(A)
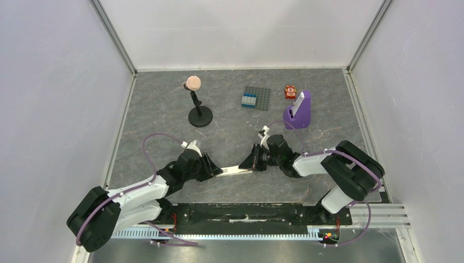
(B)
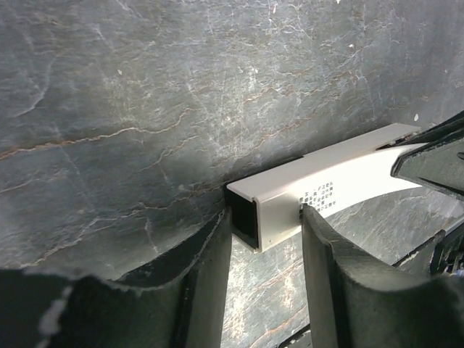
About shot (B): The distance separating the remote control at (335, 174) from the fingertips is 4 cm.
